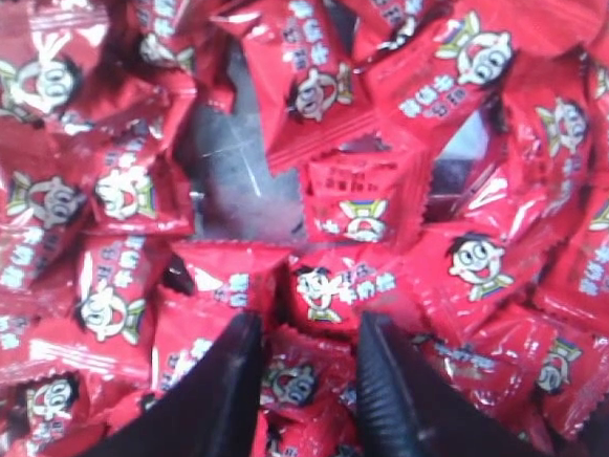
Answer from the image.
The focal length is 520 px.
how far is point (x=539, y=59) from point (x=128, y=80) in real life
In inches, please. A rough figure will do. It comes to 4 inches.
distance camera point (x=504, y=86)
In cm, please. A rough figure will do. Maybe 11 centimeters.
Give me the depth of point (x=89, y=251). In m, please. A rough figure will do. The depth is 0.13 meters.
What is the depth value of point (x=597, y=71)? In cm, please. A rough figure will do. About 11 centimeters.
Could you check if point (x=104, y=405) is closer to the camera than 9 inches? yes
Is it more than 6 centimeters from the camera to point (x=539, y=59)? yes
